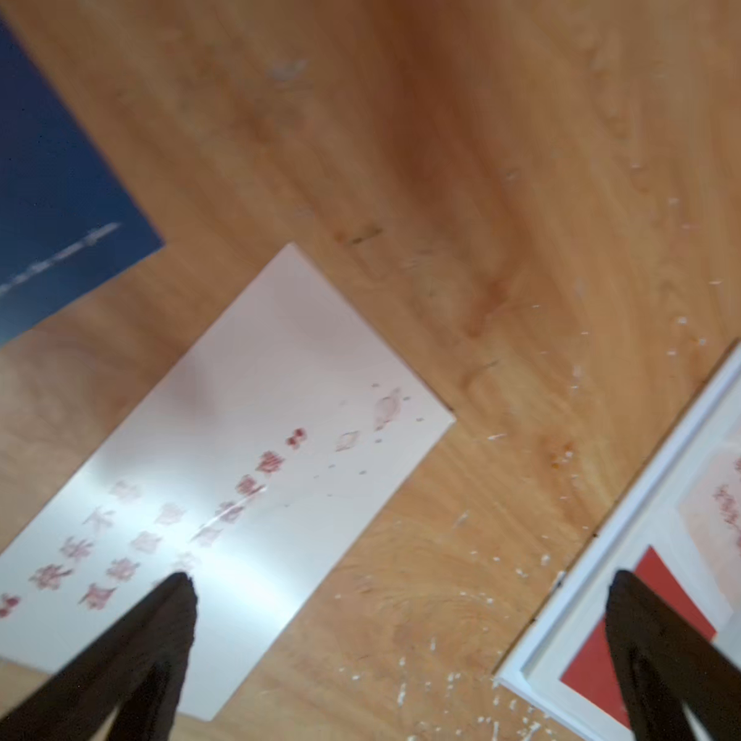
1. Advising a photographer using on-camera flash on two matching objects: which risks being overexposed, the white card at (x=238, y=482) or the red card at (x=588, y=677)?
The white card.
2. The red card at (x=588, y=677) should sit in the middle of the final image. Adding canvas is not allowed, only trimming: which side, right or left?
Left.
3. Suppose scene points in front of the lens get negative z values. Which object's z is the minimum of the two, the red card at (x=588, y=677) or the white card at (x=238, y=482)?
The red card.
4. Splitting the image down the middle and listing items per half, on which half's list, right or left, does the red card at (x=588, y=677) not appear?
Left.
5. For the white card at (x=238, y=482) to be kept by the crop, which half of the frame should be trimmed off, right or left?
Right.
